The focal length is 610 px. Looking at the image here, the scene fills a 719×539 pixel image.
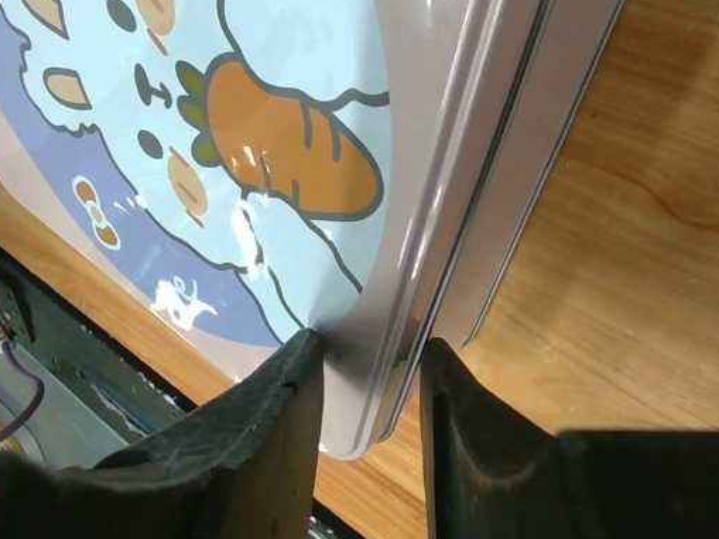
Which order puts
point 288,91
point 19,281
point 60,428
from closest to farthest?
point 288,91
point 19,281
point 60,428

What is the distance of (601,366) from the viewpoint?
0.567 ft

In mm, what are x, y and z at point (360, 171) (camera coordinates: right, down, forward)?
(0, -18, 113)

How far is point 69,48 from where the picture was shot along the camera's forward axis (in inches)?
6.04

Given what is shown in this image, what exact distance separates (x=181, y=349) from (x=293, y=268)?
0.247 m

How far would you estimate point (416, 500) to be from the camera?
0.276 metres

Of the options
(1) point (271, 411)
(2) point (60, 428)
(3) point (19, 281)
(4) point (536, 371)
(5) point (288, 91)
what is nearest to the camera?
(1) point (271, 411)

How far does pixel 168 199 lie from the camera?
0.159m

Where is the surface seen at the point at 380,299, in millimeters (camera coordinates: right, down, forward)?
(5, 6, 125)

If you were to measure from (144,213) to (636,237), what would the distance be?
0.130 meters

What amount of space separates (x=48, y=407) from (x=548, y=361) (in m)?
0.612

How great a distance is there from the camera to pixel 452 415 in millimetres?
89

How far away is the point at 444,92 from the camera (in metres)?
0.094

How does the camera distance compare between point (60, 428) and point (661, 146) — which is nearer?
point (661, 146)

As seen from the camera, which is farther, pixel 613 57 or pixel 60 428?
pixel 60 428

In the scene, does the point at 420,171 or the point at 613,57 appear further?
the point at 613,57

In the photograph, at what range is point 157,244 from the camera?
0.567 feet

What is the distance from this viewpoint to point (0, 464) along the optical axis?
0.035 meters

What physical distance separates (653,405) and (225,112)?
0.454 ft

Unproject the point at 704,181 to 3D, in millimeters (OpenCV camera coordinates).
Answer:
(77, -20, 130)

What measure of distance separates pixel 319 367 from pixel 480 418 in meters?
0.053

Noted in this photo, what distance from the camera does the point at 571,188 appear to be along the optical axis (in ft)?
0.500

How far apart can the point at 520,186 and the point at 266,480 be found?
0.274ft
